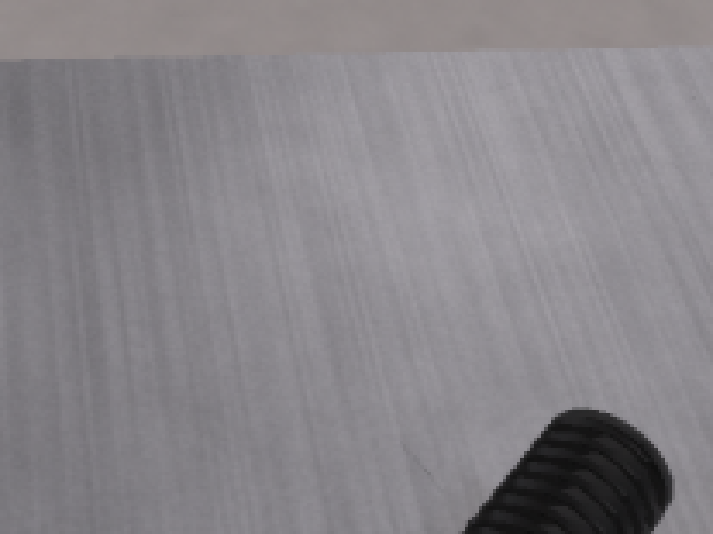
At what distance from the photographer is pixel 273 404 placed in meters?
0.18

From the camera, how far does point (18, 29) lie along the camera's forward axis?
5.496 ft

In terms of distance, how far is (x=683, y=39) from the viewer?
182.6cm

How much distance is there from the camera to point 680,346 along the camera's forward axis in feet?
0.65

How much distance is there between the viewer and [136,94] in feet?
0.71
